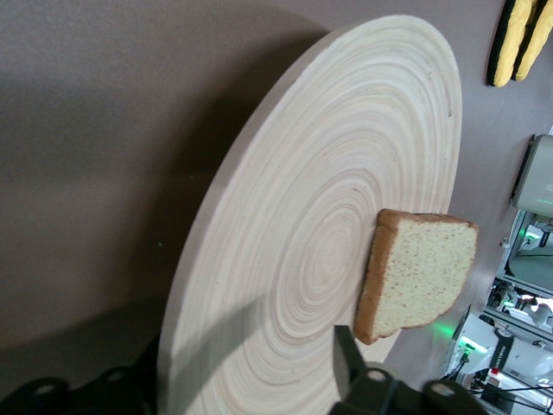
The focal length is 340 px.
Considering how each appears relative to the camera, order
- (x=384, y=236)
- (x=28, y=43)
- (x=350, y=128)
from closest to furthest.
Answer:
(x=28, y=43) → (x=350, y=128) → (x=384, y=236)

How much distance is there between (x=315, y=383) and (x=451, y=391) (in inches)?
7.05

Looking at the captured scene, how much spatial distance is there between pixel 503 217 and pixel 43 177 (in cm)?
134.6

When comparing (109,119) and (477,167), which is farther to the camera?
(477,167)

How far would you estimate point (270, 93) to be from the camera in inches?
4.30

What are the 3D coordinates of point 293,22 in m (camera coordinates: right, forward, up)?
(0.007, 0.157, 0.089)

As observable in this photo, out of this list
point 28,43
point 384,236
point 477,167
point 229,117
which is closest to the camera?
point 28,43

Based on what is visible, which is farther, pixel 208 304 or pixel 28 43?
pixel 208 304

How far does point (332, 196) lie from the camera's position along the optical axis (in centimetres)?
20.7

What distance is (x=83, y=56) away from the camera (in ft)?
0.324

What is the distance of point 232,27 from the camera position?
5.24 inches

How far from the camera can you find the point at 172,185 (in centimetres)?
13.5

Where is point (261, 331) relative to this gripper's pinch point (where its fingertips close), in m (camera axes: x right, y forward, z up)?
(0.000, 0.023, -0.005)

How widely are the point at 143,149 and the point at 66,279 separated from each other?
52 mm

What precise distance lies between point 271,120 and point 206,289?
0.200ft

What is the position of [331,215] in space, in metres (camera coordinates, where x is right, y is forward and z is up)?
(0.033, 0.214, -0.003)

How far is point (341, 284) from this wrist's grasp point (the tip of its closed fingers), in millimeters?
113

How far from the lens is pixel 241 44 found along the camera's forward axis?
5.47 inches

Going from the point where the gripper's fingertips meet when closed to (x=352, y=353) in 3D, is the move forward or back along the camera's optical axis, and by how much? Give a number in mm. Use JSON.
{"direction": "back", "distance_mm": 36}

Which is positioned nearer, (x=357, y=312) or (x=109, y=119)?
(x=109, y=119)

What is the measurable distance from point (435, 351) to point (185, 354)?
0.930 metres

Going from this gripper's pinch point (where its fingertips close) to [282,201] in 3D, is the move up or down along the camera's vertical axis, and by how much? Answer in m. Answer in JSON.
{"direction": "up", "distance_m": 0.067}

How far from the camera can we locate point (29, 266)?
0.105m

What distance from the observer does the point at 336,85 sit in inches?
5.66

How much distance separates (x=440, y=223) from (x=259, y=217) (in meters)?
0.205

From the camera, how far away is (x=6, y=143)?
0.092 m

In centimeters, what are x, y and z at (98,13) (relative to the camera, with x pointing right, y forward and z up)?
(-5.4, 9.8, 5.9)
